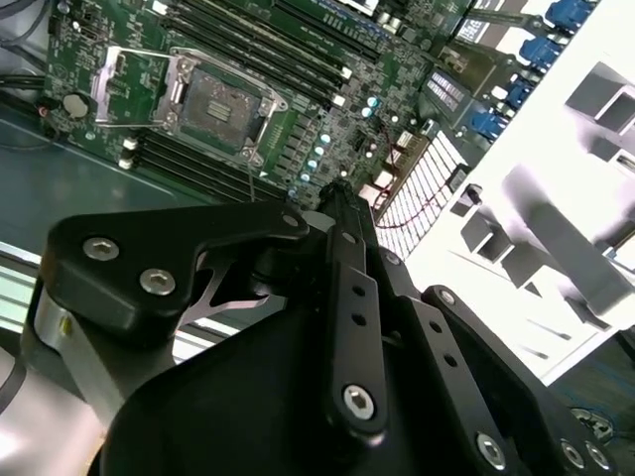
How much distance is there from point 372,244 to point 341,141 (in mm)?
231

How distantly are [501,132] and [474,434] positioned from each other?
0.527ft

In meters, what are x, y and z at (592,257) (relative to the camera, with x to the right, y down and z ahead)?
(0.225, 0.018, 0.316)

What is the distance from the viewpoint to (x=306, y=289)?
0.365ft

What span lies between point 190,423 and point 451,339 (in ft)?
0.205

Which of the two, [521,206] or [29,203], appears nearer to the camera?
[29,203]

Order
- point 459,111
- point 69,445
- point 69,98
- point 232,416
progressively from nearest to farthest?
point 232,416 → point 459,111 → point 69,98 → point 69,445

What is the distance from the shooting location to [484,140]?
8.55 inches

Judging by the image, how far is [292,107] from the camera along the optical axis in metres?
0.333

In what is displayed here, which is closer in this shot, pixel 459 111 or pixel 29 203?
pixel 459 111

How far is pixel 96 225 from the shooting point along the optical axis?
79mm

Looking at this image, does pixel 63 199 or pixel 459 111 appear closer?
pixel 459 111

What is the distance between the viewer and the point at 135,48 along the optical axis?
31.3 centimetres

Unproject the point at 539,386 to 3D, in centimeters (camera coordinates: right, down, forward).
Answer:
(5.4, 3.6, 9.4)

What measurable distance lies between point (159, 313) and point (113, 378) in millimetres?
12

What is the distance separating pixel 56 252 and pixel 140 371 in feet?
0.085

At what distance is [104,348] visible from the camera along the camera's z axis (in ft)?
0.226

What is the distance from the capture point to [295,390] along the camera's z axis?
0.070 meters

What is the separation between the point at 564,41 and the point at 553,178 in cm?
21.3

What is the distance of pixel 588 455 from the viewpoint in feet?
0.257

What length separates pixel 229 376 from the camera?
0.066 m

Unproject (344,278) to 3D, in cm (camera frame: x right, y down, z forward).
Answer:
(0.7, 1.0, 9.5)

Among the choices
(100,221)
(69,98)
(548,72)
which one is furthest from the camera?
(69,98)
